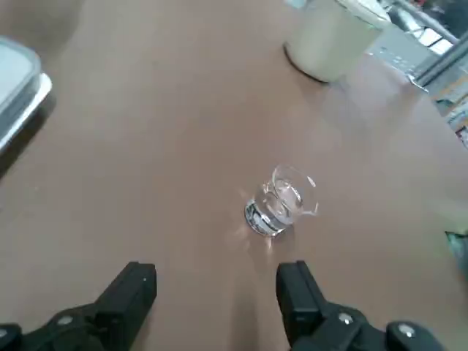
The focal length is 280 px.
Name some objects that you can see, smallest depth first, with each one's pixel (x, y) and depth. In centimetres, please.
1. clear plastic container: [20, 66]; 21.8 cm
2. clear glass cup: [289, 194]; 27.9 cm
3. white container: [333, 35]; 46.4 cm

